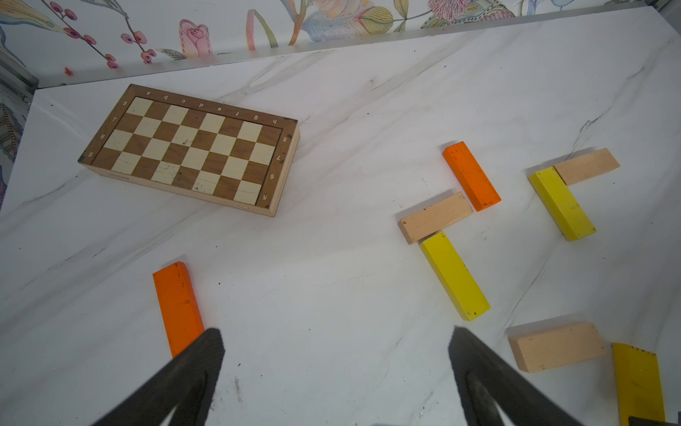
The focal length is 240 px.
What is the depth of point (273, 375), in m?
0.241
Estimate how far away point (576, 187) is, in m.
0.322
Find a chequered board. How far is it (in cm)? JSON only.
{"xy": [176, 145], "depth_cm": 29.5}
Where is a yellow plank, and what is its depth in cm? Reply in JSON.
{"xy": [464, 291], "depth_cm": 25.9}
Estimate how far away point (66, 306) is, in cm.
25.7
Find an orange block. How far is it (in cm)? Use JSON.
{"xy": [479, 188], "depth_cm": 30.3}
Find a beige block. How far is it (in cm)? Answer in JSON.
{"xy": [571, 343], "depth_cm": 24.5}
